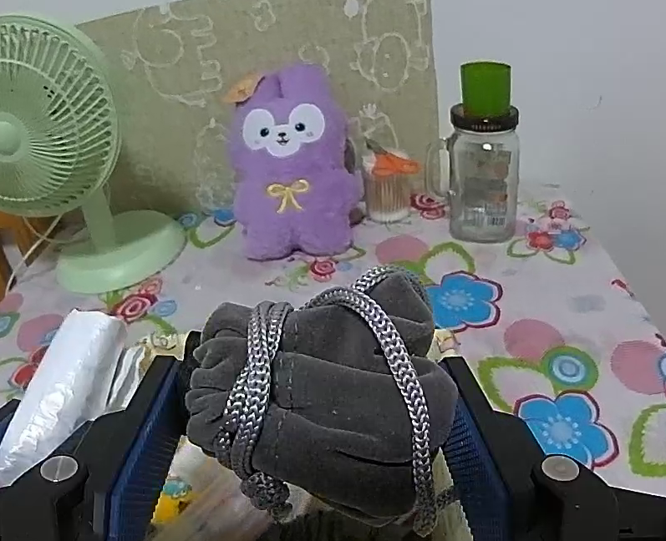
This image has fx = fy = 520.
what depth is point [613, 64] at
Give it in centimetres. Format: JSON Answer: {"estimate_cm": 56.1}
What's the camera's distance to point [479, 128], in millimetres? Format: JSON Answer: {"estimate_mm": 473}
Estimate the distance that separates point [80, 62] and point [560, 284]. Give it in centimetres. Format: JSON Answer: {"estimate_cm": 49.1}
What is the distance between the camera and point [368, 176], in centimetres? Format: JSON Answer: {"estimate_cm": 57.8}
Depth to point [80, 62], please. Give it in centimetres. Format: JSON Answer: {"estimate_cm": 39.0}
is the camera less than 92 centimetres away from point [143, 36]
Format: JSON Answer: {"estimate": true}
